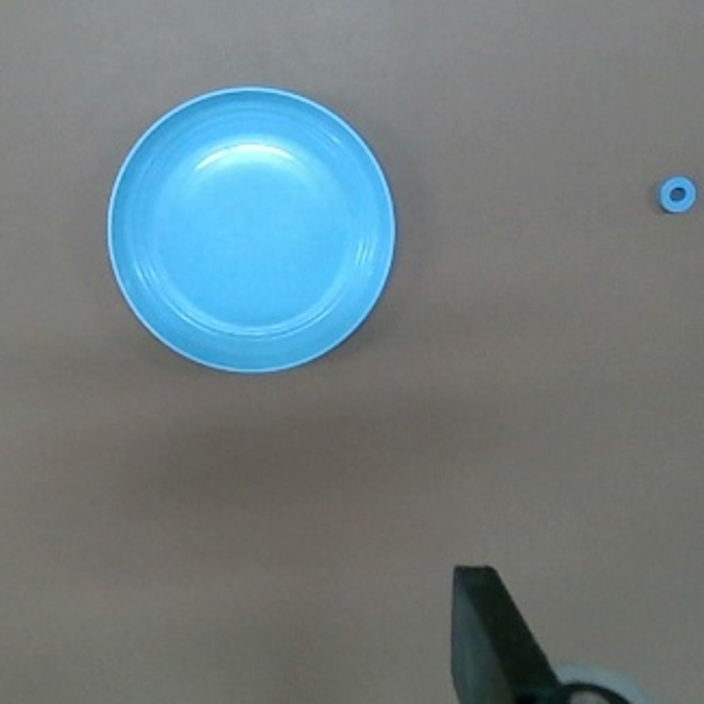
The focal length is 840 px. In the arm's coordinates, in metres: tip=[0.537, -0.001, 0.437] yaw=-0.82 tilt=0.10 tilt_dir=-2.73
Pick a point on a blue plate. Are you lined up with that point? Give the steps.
Blue plate: pixel (251, 210)
Spot straight below the gripper: (267, 243)
Error right in the picture ≈ -0.011 m
Error up in the picture ≈ 0.023 m
Picture right, in the arm's axes = (cos(yaw), sin(yaw)) = (cos(-0.82), sin(-0.82)) = (0.682, -0.731)
Picture up, in the arm's axes = (-sin(yaw), cos(yaw)) = (0.731, 0.682)
Move = error right * picture right + error up * picture up = -0.011 * (0.682, -0.731) + 0.023 * (0.731, 0.682) = (0.009, 0.024) m
Target = tip + move = (0.537, -0.001) + (0.009, 0.024) = (0.546, 0.023) m
Length of the move = sqrt(0.009^2 + 0.024^2) = 0.026 m
Lined up (within 0.02 m)? 0.026 >= 0.02, so no
